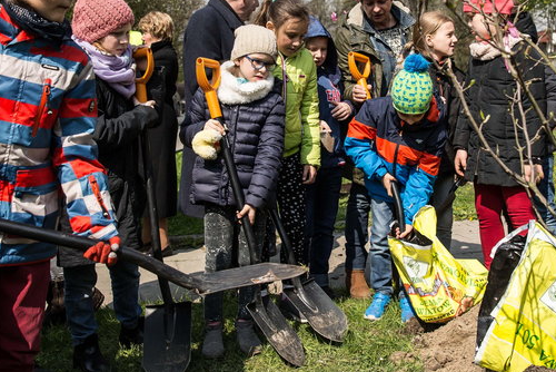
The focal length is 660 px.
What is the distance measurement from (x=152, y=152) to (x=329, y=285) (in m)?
1.93

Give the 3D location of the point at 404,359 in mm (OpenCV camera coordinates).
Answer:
(646, 878, 3370)

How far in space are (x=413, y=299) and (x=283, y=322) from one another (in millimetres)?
720

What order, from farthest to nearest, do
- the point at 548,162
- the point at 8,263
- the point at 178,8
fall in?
the point at 178,8, the point at 548,162, the point at 8,263

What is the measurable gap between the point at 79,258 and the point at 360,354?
4.88 ft

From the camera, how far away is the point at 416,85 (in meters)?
3.75

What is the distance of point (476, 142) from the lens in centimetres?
402

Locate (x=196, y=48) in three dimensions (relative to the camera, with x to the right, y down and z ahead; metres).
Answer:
(-0.49, -0.84, 3.99)

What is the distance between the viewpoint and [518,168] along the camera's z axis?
4.05m

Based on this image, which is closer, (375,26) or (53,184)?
(53,184)

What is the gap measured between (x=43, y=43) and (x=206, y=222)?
1493mm

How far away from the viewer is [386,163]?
406 centimetres

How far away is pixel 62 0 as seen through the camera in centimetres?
245

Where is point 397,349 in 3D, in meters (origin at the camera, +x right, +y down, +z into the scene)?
(0.64, 0.86, 3.52)

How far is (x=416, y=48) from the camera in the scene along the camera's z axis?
4213 mm

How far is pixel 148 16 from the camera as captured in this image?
5.59 m

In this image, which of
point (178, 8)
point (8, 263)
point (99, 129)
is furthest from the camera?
point (178, 8)

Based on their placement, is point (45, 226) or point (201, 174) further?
point (201, 174)

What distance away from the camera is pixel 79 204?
8.37 ft

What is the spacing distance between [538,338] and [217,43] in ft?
8.40

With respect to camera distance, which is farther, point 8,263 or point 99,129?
point 99,129

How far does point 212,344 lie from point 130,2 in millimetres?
21231

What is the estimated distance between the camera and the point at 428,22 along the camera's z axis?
4.05 m
